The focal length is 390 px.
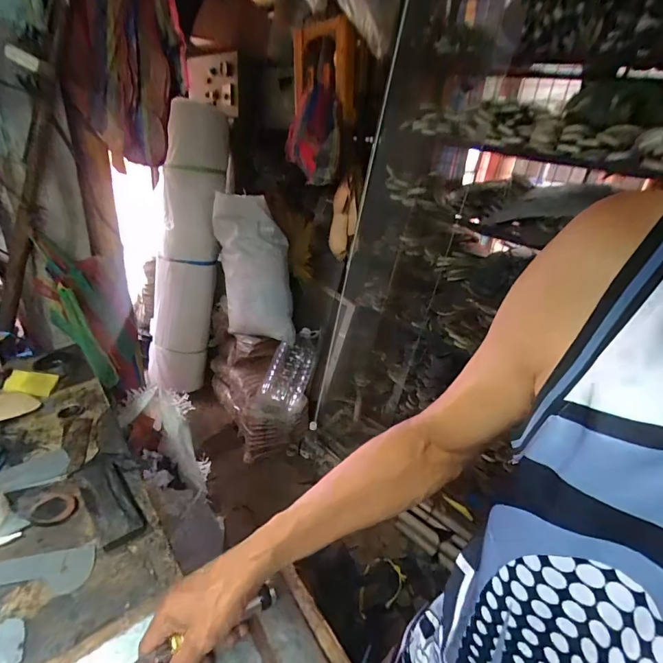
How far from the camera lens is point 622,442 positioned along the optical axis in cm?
18.6

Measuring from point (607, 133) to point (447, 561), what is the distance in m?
1.466

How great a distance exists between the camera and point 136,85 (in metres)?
0.761

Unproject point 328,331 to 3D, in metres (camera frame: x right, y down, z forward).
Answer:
(-0.015, 0.002, 1.904)

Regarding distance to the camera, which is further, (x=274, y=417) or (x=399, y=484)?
(x=274, y=417)

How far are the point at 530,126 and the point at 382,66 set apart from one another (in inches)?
25.48

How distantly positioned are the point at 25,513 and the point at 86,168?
0.766 m

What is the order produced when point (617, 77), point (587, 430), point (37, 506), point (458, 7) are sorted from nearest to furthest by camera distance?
1. point (587, 430)
2. point (37, 506)
3. point (617, 77)
4. point (458, 7)

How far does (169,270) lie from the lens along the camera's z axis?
1855mm

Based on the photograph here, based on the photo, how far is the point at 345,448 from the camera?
1789mm

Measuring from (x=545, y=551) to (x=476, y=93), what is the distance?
5.711 feet

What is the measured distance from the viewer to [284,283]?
2.046 metres

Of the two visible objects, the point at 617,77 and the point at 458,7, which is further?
the point at 458,7

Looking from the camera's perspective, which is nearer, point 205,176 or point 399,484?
point 399,484

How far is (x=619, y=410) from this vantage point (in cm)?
19.5

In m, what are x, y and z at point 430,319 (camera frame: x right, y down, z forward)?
(0.390, -0.047, 1.516)

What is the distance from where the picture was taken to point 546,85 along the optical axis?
1394mm

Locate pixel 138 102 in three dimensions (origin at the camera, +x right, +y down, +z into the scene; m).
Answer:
(-0.393, -0.466, 0.784)

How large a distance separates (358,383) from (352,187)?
2.841 ft

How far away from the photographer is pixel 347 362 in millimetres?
1834

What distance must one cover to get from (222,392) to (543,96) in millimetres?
1917

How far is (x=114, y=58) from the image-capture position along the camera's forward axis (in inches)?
30.07

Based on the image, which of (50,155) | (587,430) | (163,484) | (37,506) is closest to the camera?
(587,430)
